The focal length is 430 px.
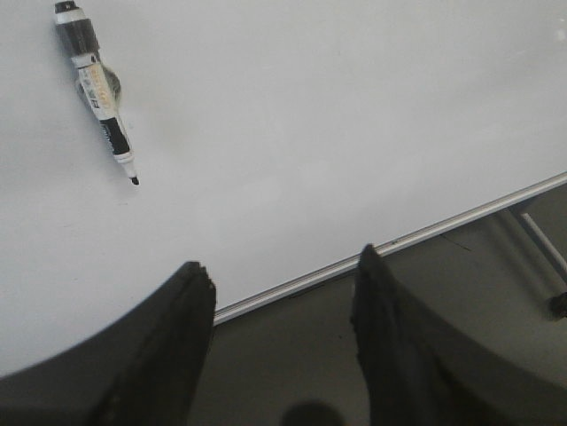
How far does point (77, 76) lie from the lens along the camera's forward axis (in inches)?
12.62

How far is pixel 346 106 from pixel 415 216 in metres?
0.174

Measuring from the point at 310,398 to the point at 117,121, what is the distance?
93.4cm

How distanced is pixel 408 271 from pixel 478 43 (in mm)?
885

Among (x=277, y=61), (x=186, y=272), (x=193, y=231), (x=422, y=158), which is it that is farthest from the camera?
(x=422, y=158)

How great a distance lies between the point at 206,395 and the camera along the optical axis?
3.464 ft

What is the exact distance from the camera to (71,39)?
11.32 inches

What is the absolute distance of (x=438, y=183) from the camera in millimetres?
498

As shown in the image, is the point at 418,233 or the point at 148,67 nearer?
the point at 148,67

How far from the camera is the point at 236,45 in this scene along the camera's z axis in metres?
0.351

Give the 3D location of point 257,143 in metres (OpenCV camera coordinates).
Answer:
(-0.025, -0.045, 0.396)

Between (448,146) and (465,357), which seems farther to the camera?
(448,146)

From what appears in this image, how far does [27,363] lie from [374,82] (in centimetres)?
42.1

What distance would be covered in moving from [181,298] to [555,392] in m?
0.073

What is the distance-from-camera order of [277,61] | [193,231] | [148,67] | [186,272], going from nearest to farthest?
[186,272], [148,67], [277,61], [193,231]

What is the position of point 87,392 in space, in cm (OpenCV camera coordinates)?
(-2.8, 2.8, 6.2)

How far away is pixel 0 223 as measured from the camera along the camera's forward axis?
347 mm

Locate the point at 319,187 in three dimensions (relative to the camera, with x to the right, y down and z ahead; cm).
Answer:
(3.6, -0.6, 44.2)

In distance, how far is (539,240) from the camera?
118.2 cm

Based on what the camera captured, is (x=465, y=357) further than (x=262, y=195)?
No

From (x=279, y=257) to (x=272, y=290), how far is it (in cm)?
4.4

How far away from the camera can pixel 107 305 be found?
41.6 centimetres

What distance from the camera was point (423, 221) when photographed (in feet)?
1.699
